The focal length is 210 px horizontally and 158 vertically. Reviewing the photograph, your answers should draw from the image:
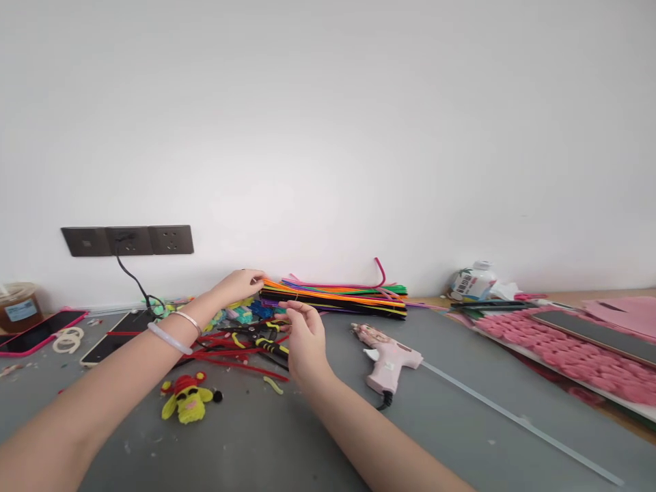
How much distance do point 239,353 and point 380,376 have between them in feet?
0.678

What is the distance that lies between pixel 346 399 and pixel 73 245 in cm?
55.3

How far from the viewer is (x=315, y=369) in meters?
0.256

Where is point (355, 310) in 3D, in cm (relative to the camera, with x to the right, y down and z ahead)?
(4.8, 17.6, 49.0)

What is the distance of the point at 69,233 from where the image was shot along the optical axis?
0.266 m

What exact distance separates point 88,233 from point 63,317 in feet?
1.013

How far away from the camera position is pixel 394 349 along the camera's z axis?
15.78 inches

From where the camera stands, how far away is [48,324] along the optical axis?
0.295 metres

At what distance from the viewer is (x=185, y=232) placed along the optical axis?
36.6cm

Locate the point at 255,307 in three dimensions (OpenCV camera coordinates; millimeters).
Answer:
(-147, 175, 431)

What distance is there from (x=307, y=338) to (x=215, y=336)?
197 millimetres

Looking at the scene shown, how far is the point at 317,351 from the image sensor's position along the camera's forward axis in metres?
0.278

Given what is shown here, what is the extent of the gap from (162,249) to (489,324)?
660 millimetres

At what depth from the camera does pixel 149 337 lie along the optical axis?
18.4cm

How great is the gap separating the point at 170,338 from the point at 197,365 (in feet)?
0.448

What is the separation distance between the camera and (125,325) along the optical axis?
0.322 metres

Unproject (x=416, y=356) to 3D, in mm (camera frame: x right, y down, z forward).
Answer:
(122, 226, 400)

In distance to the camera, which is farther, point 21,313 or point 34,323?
point 34,323

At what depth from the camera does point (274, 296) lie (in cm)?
41.4
